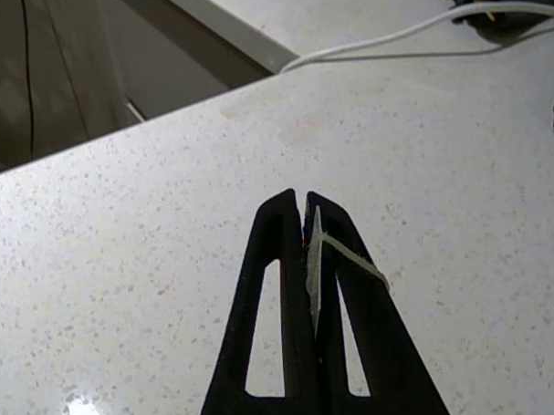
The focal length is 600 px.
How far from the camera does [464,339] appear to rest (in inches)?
11.98

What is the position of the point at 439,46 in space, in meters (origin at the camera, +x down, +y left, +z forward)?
(-0.144, -0.146, 0.553)

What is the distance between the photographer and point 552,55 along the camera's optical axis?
1.733 feet

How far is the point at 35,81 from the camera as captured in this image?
1653 millimetres

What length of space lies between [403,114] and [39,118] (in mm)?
1484

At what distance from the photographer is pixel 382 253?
1.164 ft

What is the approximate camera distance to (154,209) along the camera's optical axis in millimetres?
399

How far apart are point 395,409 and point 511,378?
23.3 centimetres

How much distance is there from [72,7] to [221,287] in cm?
129.7

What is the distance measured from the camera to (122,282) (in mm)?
348

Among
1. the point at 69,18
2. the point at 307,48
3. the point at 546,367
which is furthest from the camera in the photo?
the point at 69,18

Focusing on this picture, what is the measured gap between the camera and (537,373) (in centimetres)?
28.8

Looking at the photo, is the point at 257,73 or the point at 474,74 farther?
the point at 257,73

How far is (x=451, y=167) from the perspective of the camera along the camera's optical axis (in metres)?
0.416

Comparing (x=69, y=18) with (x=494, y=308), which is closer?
(x=494, y=308)

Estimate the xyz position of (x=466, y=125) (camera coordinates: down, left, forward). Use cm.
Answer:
(-6.0, -14.1, 45.5)

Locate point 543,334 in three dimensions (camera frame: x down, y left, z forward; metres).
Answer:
(0.065, -0.136, 0.306)

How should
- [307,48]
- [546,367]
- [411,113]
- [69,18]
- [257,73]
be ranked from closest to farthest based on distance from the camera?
[546,367]
[411,113]
[307,48]
[257,73]
[69,18]

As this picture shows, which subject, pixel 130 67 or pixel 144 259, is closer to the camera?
pixel 144 259

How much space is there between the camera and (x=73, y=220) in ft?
1.299

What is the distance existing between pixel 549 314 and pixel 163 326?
206 mm

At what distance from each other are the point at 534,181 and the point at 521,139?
49 millimetres

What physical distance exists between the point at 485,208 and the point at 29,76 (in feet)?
5.056
